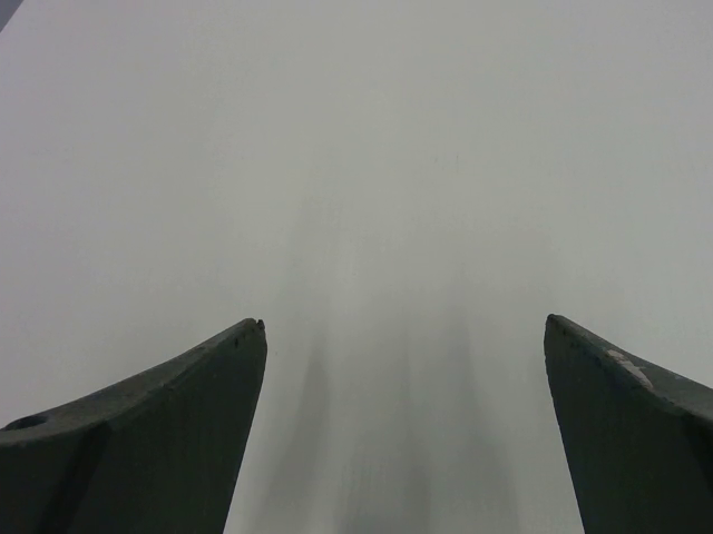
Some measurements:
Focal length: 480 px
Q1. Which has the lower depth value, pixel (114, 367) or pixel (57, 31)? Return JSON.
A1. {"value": "pixel (114, 367)"}

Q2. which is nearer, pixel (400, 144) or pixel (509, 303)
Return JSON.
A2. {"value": "pixel (509, 303)"}

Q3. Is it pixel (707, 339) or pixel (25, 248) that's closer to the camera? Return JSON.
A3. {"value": "pixel (707, 339)"}

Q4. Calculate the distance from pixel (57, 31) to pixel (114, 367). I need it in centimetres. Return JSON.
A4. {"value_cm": 24.1}

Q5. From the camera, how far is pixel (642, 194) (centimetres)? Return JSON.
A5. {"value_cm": 23.2}

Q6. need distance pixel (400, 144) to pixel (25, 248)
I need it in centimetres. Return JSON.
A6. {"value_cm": 19.3}

